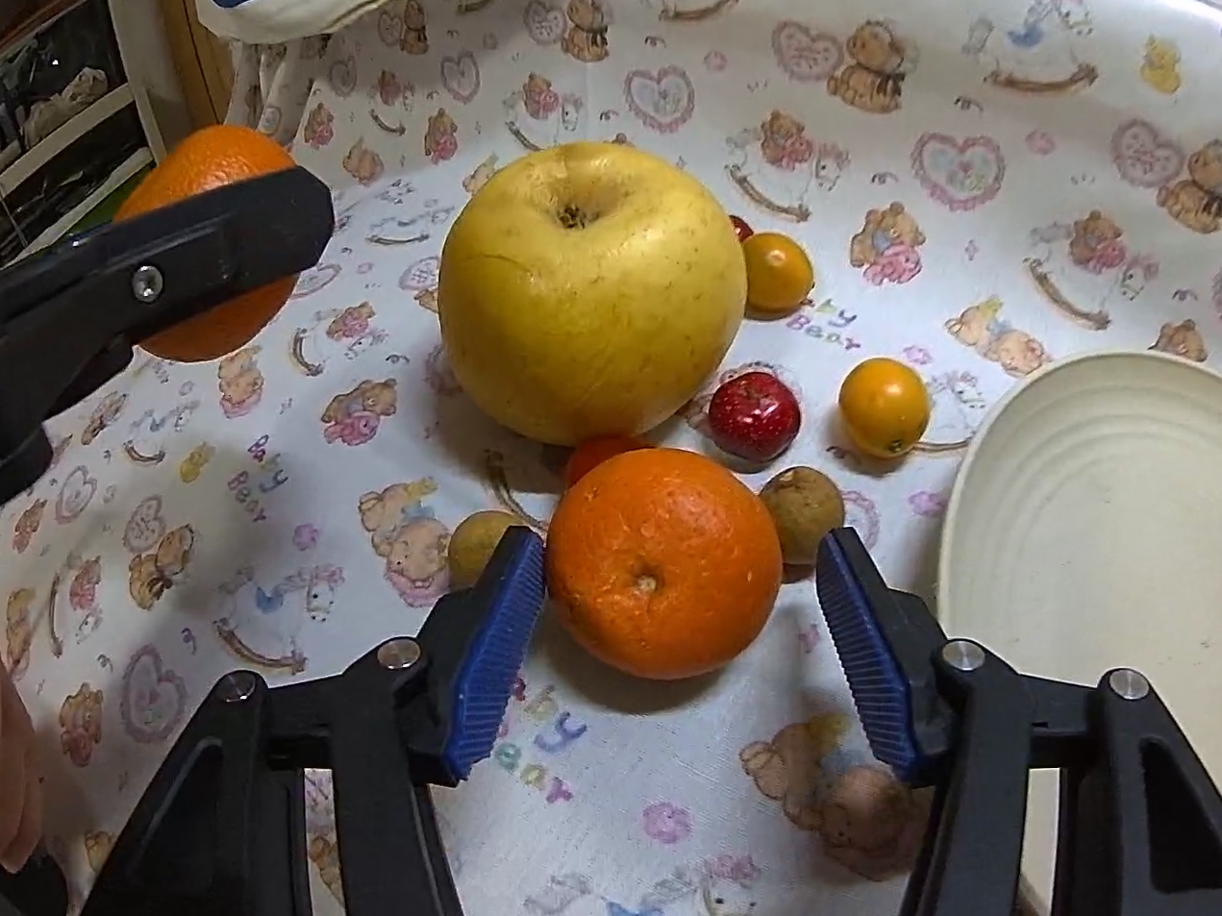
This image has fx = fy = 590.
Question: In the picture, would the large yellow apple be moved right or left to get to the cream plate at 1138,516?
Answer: right

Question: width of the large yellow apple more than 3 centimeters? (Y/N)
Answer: Y

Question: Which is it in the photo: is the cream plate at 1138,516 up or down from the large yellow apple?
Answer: down

